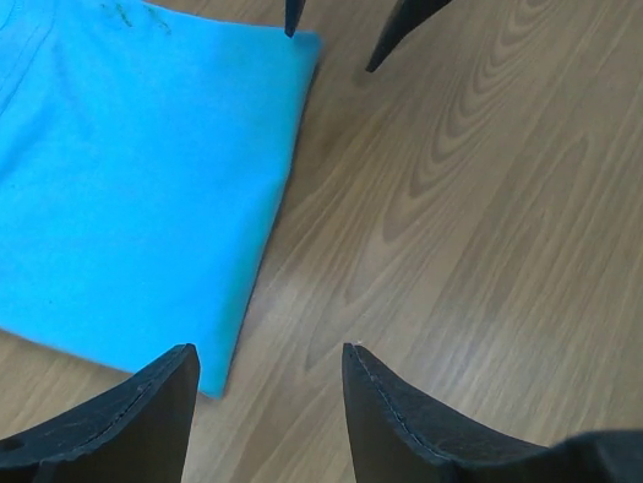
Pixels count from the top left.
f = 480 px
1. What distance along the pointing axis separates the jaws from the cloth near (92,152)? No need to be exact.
About 7 inches, forward only.
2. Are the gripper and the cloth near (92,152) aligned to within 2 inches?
No
